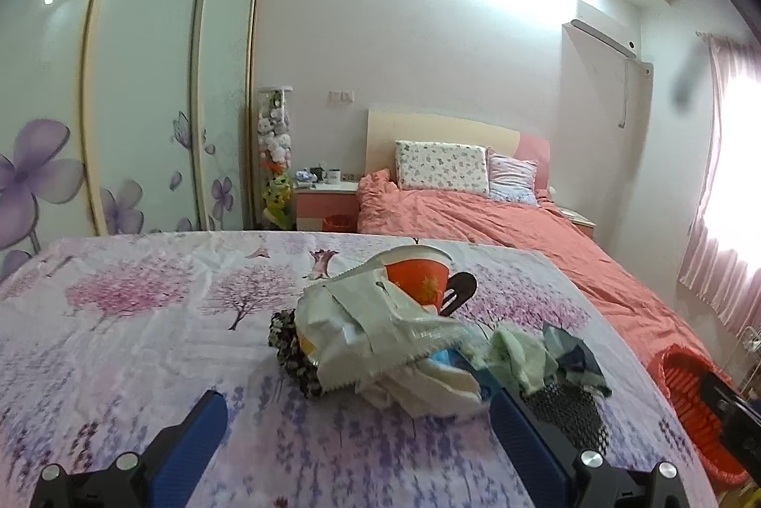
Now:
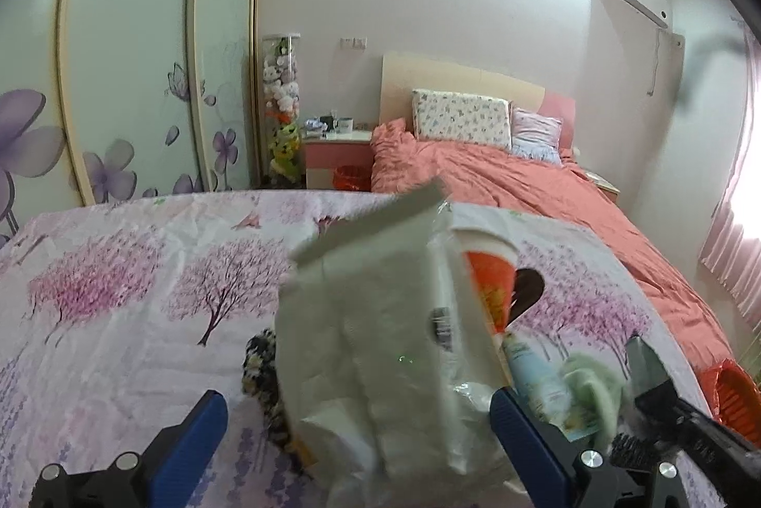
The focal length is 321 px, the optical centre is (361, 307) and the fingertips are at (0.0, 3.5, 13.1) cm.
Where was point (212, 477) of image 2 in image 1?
[242, 406]
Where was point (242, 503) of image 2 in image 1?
[263, 420]
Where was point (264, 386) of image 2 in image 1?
[284, 337]
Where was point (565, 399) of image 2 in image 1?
[486, 347]
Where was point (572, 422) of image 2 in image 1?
[490, 358]
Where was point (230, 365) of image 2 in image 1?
[255, 341]
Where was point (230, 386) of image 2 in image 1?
[254, 354]
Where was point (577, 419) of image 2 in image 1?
[494, 356]
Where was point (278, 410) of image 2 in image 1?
[296, 350]
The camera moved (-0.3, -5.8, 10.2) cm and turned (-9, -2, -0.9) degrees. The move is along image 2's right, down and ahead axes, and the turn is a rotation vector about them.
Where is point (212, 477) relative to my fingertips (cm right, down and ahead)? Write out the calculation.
Match in image 1: (242, 406)
Lens distortion: too large to triangulate
Depth by eye ≈ 15.1 cm
Right of the camera ≈ -8.5 cm
Down from the camera ≈ 9.8 cm
From the fingertips = (right, down, depth) - fingertips = (-8.5, 9.8, 15.1) - (0.0, 3.5, 13.1) = (-8.5, 6.3, 2.0) cm
Would the fingertips close on that exact spot? no
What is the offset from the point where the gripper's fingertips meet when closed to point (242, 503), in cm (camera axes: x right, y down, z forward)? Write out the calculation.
Match in image 1: (263, 420)
Lens distortion: too large to triangulate
Depth by eye ≈ 14.2 cm
Right of the camera ≈ -6.5 cm
Down from the camera ≈ 10.7 cm
From the fingertips = (right, down, depth) - fingertips = (-6.5, 10.7, 14.2) - (0.0, 3.5, 13.1) = (-6.5, 7.2, 1.1) cm
Would the fingertips close on that exact spot? no
